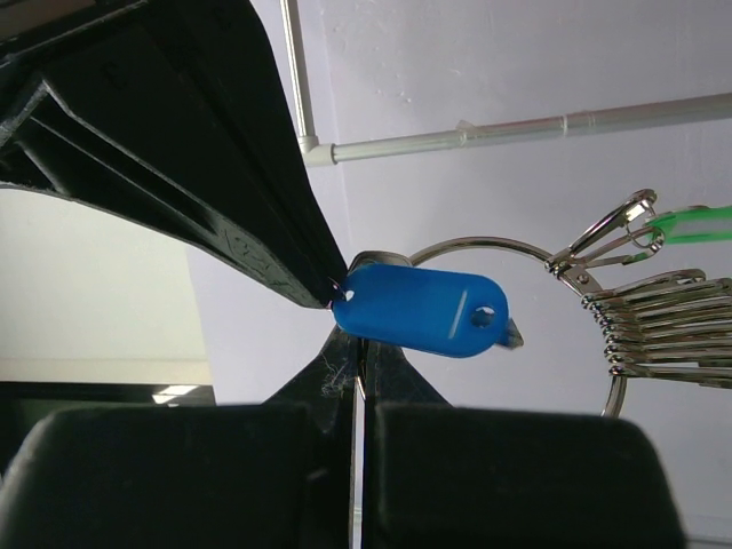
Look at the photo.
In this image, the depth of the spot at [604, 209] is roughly 25.4 in.
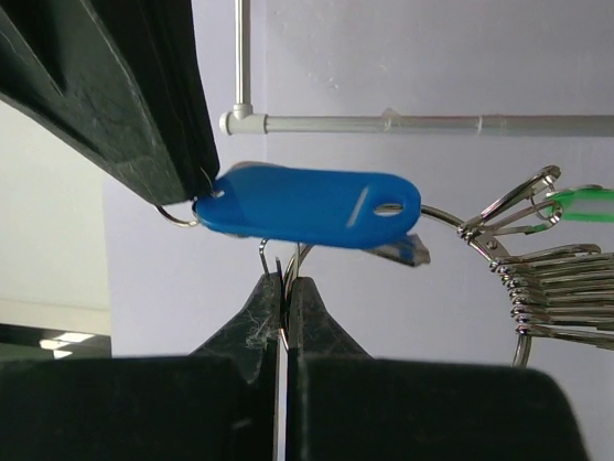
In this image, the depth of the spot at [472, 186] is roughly 27.6 in.
